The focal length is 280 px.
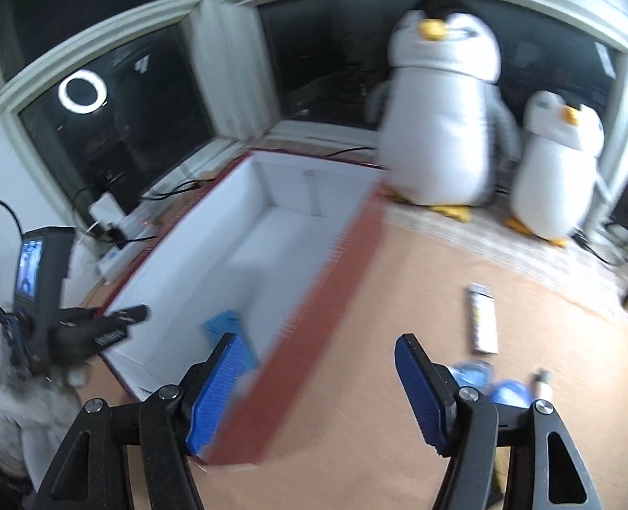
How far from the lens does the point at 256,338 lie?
0.933ft

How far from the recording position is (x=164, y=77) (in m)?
0.41

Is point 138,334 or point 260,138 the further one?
point 260,138

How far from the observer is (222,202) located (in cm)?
33.6

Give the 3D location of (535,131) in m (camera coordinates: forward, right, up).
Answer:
(0.237, 0.274, 0.158)

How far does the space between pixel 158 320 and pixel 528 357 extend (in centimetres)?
41.8

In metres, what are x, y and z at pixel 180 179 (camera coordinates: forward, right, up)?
(0.517, -0.276, 0.159)

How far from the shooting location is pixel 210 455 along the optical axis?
0.418 feet

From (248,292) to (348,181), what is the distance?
6.91 inches

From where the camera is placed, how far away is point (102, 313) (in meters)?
0.21

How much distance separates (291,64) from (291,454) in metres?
0.63

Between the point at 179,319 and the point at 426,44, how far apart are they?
1.445 feet

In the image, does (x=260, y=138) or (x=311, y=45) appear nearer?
(x=311, y=45)

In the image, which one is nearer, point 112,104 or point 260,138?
point 112,104

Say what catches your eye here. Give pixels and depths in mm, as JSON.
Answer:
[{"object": "table", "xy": [406, 312], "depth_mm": 279}]

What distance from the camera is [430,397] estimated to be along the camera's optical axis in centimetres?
6.9

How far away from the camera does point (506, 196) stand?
371mm

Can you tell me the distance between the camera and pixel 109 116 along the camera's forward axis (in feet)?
1.15
